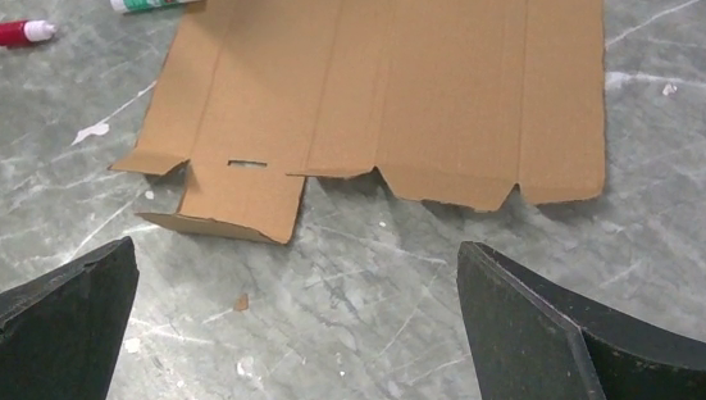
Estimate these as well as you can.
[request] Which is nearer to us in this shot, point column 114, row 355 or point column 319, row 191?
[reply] point column 114, row 355
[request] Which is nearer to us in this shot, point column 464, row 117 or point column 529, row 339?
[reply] point column 529, row 339
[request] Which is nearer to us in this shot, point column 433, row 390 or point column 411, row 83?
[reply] point column 433, row 390
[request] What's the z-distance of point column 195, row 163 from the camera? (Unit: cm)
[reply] 40.1 cm
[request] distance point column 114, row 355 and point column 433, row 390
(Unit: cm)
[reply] 22.8 cm
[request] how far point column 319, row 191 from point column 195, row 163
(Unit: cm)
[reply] 9.8 cm
